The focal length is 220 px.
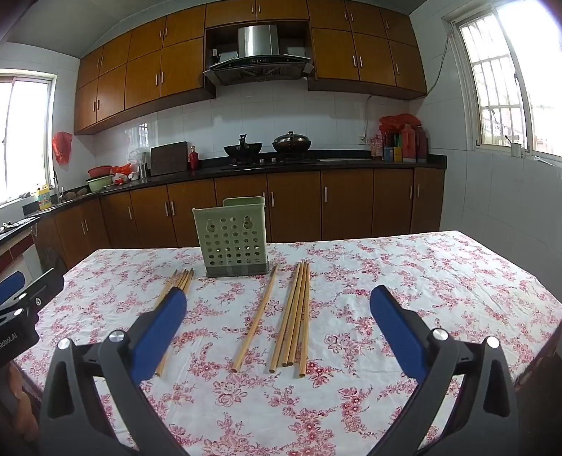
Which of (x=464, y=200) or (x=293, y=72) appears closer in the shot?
(x=464, y=200)

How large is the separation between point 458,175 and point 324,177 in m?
1.162

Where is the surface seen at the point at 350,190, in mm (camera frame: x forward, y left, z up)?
(1546, -504, 277)

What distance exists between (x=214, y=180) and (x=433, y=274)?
1.426 meters

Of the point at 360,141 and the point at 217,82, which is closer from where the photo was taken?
the point at 217,82

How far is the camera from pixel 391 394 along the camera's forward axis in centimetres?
16.3

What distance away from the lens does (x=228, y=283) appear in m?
0.398

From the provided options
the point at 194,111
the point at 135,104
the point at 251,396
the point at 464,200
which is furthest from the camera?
the point at 194,111

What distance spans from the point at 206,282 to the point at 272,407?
0.923 feet

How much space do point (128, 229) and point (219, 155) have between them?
1.077m

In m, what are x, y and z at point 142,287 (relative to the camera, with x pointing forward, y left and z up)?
(0.376, 0.280, -0.121)

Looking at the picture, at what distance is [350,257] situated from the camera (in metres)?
0.475

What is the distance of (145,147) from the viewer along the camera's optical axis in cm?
188.5

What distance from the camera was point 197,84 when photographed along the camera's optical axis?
1407 millimetres

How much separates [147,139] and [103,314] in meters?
2.190

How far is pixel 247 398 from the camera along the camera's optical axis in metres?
0.178

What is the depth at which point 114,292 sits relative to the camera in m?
0.347

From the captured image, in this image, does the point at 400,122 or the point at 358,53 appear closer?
the point at 358,53

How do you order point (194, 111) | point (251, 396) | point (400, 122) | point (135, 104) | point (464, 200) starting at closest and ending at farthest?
point (251, 396) < point (464, 200) < point (135, 104) < point (400, 122) < point (194, 111)

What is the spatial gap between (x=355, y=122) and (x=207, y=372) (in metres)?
2.225

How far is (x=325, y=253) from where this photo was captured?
1.647 ft

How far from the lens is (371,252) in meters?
0.492

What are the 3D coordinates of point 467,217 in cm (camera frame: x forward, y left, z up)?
(128.9, -147.9, 8.6)
